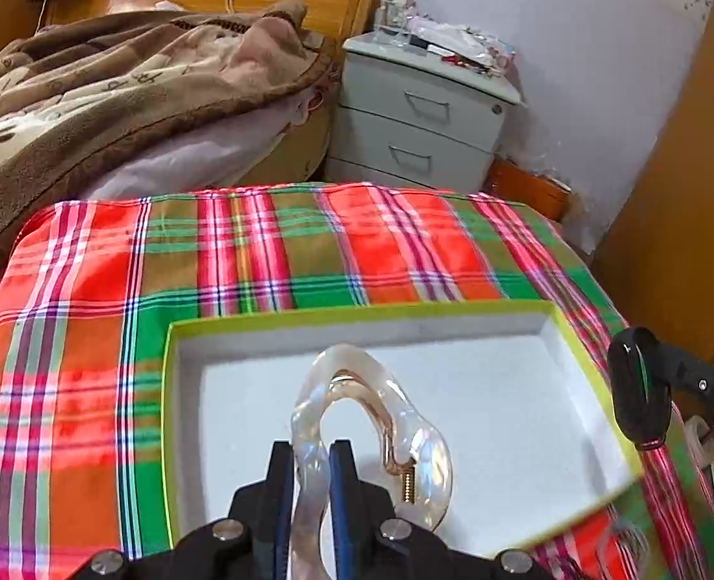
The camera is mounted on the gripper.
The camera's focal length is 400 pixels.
point-to-point distance the surface at (143, 406)–the surface at (94, 84) (cm): 83.7
3D distance between the surface at (466, 80) and the surface at (341, 139) (cm): 33.6
Euclidean distance the surface at (34, 374) to the surface at (88, 335) (cm): 4.6
